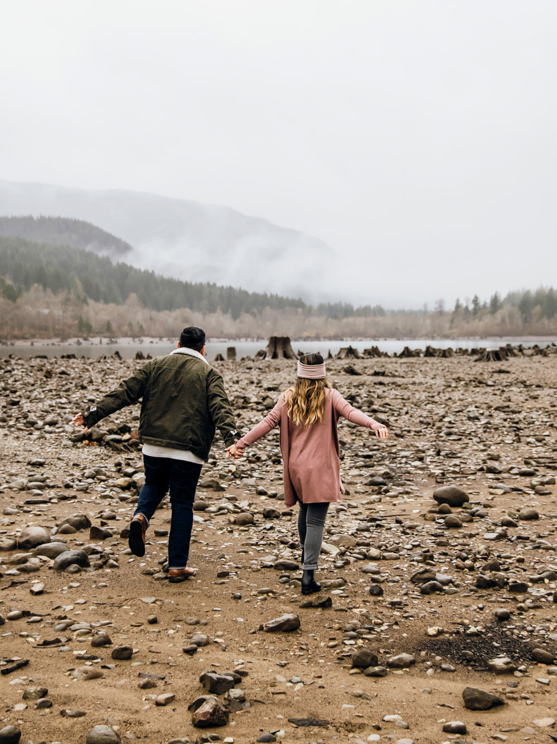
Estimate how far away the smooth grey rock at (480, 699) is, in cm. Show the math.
Endpoints: (463, 690), (502, 704)
Actual span ≈ 29.0 cm
Apparent span = √((502 − 463)² + (704 − 690)²) = 41 px
Focal length ≈ 550 px
Depth = focal length × actual span / apparent span = 550 × 29.0 / 41 = 389.0 cm
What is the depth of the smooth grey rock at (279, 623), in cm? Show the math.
Endpoints: (263, 626), (300, 621)
Actual span ≈ 33.8 cm
Apparent span = √((300 − 263)² + (626 − 621)²) = 37 px
Depth = focal length × actual span / apparent span = 550 × 33.8 / 37 = 502.4 cm
